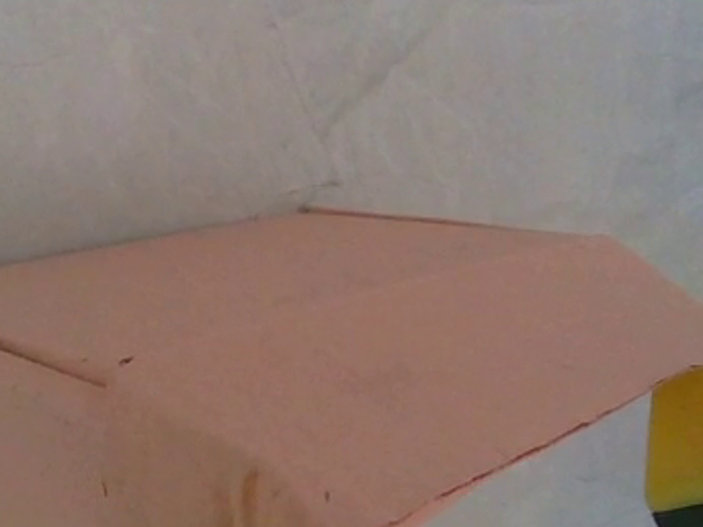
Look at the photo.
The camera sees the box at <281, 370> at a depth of 10.7 cm.
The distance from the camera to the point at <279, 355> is 11.0 cm.
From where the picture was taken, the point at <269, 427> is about 9.3 cm away.
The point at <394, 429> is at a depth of 10.0 cm.
